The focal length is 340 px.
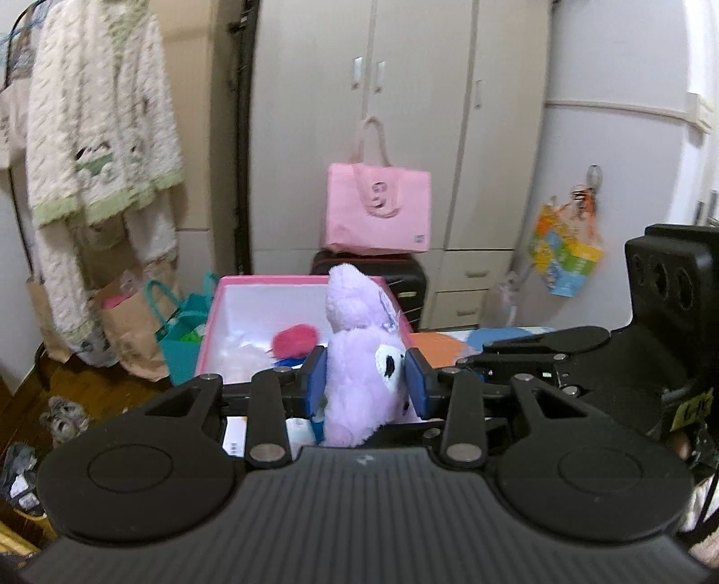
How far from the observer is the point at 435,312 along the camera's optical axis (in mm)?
1372

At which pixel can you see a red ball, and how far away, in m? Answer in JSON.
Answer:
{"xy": [294, 339], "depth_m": 0.407}

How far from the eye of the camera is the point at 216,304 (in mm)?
344

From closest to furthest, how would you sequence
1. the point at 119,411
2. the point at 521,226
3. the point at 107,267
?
the point at 119,411
the point at 107,267
the point at 521,226

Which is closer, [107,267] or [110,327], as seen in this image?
[110,327]

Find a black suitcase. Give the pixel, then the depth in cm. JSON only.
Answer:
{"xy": [412, 279], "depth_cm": 100.4}

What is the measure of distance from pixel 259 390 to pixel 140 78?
1028 millimetres

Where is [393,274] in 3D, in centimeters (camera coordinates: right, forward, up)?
(8.9, 99.5, 1.0)

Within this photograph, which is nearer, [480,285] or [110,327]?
[110,327]

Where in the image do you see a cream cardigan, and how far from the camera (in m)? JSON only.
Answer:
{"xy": [98, 134], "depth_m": 0.553}

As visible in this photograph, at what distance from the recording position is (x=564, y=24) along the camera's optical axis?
838mm

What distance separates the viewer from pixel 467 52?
0.899 metres

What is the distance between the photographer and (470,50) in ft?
2.942

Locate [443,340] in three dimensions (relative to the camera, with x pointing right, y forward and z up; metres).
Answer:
(0.125, 0.510, -0.097)

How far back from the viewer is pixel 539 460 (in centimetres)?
5.4

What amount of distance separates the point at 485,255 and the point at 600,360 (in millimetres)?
1219

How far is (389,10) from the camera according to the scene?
794mm

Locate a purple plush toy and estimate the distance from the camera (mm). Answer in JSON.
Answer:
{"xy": [359, 360], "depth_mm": 143}

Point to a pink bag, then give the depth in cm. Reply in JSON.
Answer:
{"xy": [378, 210], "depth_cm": 98.5}

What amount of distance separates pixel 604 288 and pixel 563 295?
0.144m

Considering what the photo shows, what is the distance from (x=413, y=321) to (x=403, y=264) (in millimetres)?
183

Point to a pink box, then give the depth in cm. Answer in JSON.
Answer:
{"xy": [216, 314], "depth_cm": 34.3}

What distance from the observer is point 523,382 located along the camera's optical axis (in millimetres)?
94
